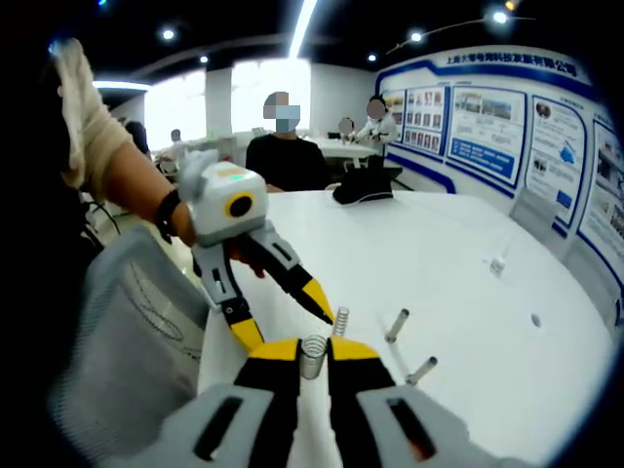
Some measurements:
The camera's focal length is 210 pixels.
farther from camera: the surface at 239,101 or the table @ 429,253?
The surface at 239,101 lies farther out.

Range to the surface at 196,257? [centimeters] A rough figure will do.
That's 17cm.

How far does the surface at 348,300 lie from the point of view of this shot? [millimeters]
Close to 301mm.

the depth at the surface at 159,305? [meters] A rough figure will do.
It's about 1.15m away.

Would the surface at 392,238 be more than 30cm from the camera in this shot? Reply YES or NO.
YES.

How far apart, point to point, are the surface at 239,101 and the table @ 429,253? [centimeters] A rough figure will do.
Close to 473cm.

